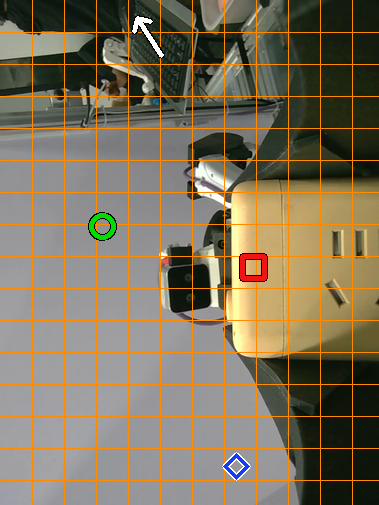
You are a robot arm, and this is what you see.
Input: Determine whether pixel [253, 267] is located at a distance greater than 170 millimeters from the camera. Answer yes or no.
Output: No
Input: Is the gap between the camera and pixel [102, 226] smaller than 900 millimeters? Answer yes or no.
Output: Yes
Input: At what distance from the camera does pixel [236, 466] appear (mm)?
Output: 791
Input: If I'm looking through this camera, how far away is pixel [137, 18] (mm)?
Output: 777
